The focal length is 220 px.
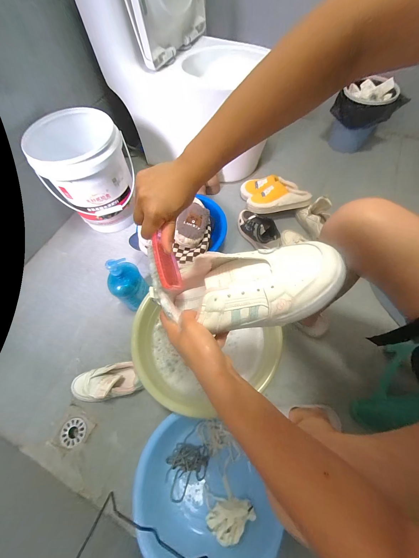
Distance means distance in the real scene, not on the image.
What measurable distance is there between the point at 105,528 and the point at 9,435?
1.278 feet

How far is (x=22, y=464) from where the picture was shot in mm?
577

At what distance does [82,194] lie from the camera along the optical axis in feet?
2.515

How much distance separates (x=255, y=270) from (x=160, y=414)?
1.973ft

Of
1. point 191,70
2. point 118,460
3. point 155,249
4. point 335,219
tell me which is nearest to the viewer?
point 155,249

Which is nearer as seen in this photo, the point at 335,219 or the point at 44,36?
the point at 335,219

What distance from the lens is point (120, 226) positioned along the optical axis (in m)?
0.962

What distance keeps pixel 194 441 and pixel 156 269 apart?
0.563 metres

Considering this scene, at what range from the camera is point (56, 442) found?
0.636 meters

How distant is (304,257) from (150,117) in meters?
1.031

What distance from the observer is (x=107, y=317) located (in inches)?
31.26

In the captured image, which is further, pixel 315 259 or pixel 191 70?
pixel 191 70

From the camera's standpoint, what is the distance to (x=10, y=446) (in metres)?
0.615

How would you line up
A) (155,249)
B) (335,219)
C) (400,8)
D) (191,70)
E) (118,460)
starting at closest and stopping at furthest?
(400,8) → (155,249) → (335,219) → (118,460) → (191,70)

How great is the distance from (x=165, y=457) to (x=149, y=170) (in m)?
0.693

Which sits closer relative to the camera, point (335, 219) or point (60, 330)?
point (335, 219)

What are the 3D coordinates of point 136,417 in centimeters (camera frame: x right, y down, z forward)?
(-21.7, 41.6, 66.2)

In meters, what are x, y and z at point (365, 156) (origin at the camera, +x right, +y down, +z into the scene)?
(0.805, -0.635, 1.143)

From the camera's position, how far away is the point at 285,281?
26.3 cm

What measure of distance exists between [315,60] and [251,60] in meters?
0.937

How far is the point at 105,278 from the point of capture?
860mm

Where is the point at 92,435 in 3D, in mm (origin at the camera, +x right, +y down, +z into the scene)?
(-342, 456, 644)

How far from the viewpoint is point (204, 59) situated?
2.901 ft
